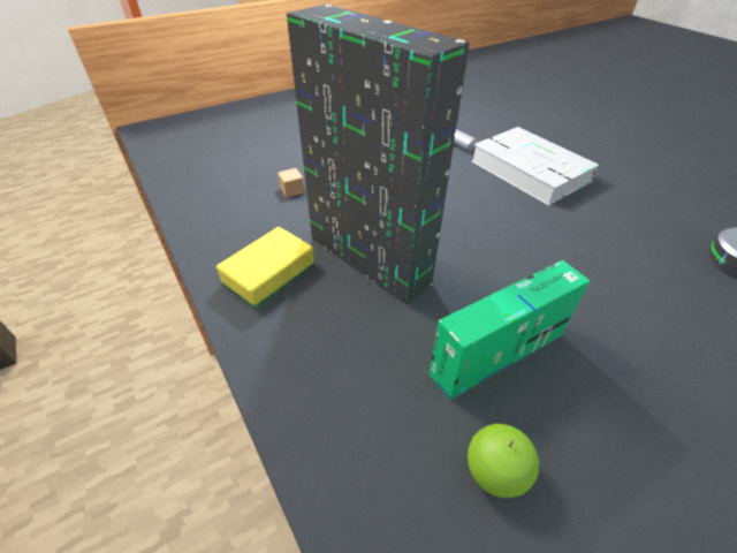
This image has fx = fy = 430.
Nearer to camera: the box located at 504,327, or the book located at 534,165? the box
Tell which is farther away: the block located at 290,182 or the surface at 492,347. the block located at 290,182
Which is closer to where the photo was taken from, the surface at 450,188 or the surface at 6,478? the surface at 450,188
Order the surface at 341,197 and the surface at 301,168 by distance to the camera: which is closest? the surface at 341,197
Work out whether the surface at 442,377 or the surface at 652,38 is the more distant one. the surface at 652,38
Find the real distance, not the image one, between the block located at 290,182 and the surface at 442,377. 16.5 inches
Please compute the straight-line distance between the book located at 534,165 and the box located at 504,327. 17.0 inches
